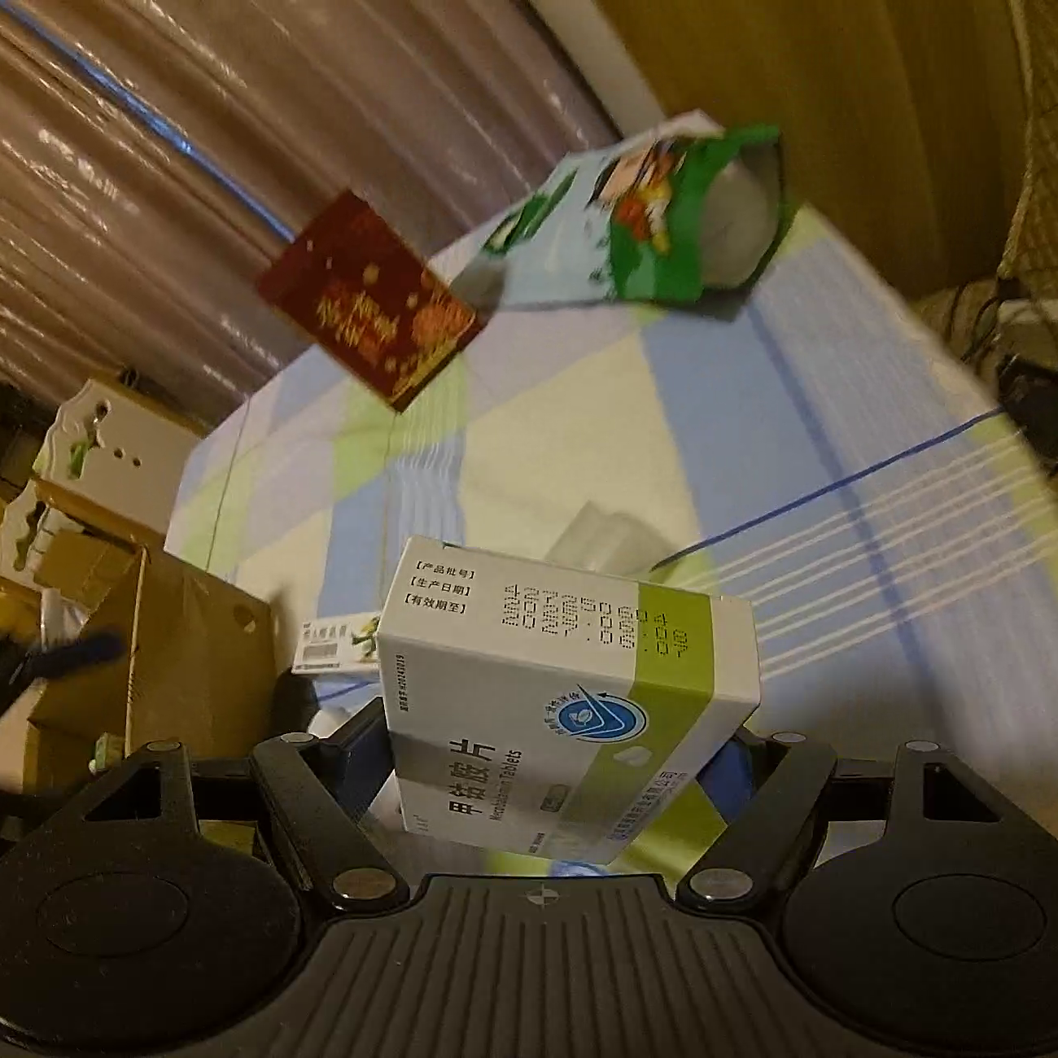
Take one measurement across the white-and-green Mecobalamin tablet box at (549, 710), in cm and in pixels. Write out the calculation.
Real span ≈ 5.8 cm
Endpoints: (382, 678), (721, 744)
Apparent span = √((721 - 382)² + (744 - 678)²) = 345 px
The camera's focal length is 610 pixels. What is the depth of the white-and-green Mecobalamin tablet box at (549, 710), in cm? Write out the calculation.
Distance = focal length · real span / apparent span = 610 · 5.8 / 345 = 10.3 cm
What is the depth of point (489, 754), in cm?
10.9
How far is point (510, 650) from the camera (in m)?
0.088
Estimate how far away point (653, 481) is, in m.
0.330
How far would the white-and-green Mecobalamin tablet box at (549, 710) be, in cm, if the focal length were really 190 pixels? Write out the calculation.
Distance = focal length · real span / apparent span = 190 · 5.8 / 345 = 3.2 cm
